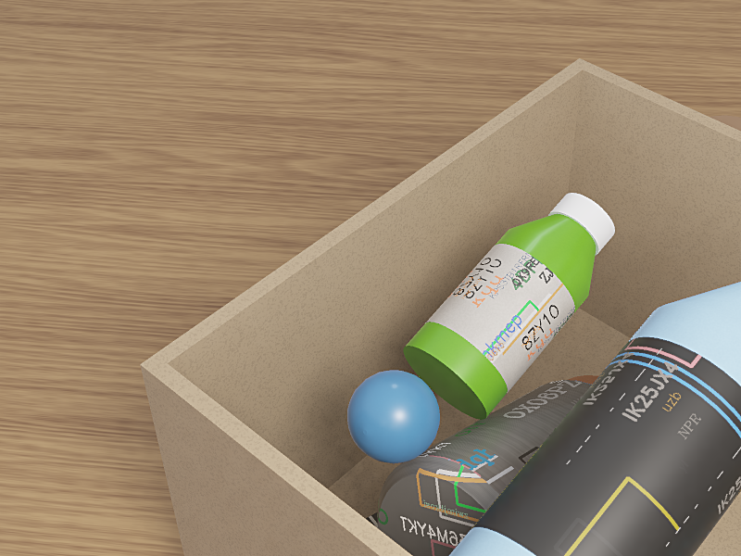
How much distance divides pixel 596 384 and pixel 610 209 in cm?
22.8

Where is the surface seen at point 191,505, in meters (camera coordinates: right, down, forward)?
(-0.080, 0.102, 0.528)

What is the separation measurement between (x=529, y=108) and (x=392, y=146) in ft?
0.870

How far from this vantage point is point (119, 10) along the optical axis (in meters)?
1.006

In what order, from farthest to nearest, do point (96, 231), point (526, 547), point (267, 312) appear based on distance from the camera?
point (96, 231) → point (267, 312) → point (526, 547)

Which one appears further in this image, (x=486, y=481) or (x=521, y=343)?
(x=521, y=343)

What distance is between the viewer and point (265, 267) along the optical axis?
2.525 ft

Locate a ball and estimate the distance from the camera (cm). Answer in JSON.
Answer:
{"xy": [393, 416], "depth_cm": 48.7}

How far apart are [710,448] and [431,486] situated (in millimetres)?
122

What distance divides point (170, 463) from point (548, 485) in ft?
0.584

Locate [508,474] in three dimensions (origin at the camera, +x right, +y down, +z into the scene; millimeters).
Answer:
(57, 82, 488)

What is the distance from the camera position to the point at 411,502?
1.661 feet

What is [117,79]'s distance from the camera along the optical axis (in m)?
0.931

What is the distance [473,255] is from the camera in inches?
24.98

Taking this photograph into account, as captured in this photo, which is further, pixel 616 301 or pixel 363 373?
pixel 616 301

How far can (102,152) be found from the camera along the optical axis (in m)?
0.863

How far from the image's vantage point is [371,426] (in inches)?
19.26

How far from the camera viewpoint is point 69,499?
0.639 metres
